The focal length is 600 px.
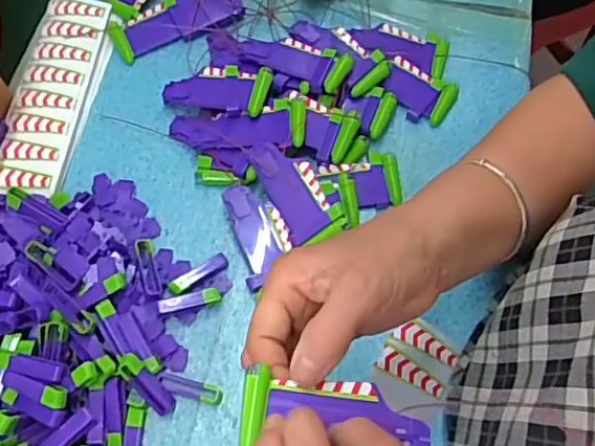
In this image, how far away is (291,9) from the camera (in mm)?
534

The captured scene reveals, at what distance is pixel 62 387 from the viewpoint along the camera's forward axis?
37.4cm

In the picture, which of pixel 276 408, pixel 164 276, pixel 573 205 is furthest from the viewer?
pixel 164 276

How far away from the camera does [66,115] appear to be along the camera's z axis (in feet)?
1.59

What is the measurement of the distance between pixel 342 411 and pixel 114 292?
19.7cm

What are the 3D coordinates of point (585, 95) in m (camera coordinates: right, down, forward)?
(0.184, -0.081, 0.384)

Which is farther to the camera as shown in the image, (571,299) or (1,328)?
(1,328)

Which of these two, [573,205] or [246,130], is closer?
[573,205]

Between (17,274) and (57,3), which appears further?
(57,3)

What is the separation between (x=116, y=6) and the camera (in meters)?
0.54

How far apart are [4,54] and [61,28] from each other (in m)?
0.18

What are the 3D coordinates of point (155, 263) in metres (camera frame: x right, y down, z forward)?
(-0.106, 0.030, 0.449)

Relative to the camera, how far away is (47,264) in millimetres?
418

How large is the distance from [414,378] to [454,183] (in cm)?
14.5

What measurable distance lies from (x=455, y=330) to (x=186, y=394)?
7.57 inches

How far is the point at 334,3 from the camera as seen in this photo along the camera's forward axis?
1.793 feet

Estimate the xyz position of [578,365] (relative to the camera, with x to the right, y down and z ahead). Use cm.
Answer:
(12.8, 6.5, 27.6)

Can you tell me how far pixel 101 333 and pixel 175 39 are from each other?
269 mm

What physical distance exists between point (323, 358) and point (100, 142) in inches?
11.90

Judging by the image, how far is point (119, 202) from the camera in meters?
0.46

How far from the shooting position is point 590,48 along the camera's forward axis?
41.3 cm

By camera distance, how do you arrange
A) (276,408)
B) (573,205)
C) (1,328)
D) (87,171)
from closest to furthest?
1. (276,408)
2. (573,205)
3. (1,328)
4. (87,171)

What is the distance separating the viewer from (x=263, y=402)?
28.3 centimetres
